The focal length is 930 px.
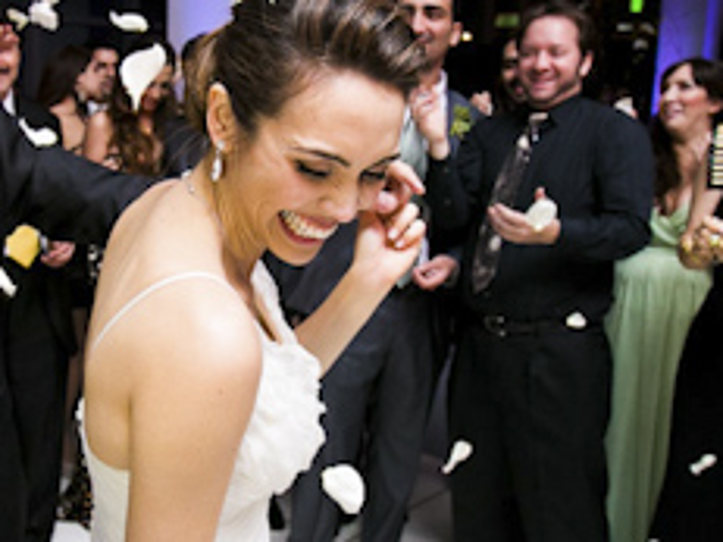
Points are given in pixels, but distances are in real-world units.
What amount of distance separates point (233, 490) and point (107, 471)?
156mm

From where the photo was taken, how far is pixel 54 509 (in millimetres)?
3165

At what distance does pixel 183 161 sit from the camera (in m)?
2.57

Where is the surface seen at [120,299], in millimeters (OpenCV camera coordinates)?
(-282, 33, 1051)

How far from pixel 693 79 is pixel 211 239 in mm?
2583

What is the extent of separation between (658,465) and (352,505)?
120 centimetres

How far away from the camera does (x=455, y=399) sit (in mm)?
2830

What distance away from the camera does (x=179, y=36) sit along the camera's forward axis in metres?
4.84

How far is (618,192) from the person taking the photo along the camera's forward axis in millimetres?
2600

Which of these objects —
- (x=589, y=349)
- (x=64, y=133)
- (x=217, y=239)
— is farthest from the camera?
(x=64, y=133)

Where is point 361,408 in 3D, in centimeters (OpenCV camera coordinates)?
(-1, 44, 303)

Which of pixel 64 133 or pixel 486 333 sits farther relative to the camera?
pixel 64 133

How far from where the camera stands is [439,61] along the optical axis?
2.88 metres

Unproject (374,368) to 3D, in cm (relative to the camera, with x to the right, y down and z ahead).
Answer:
(3, 31, 300)

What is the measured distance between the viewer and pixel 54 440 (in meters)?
3.12

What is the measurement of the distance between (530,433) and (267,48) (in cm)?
180

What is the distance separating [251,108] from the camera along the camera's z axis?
113 centimetres

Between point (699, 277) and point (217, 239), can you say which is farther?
point (699, 277)

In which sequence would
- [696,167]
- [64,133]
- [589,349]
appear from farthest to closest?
[64,133] → [696,167] → [589,349]

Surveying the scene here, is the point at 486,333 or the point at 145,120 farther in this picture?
the point at 145,120

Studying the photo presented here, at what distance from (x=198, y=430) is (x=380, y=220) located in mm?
615

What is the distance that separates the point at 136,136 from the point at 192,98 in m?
2.10

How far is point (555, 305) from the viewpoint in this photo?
2639 millimetres
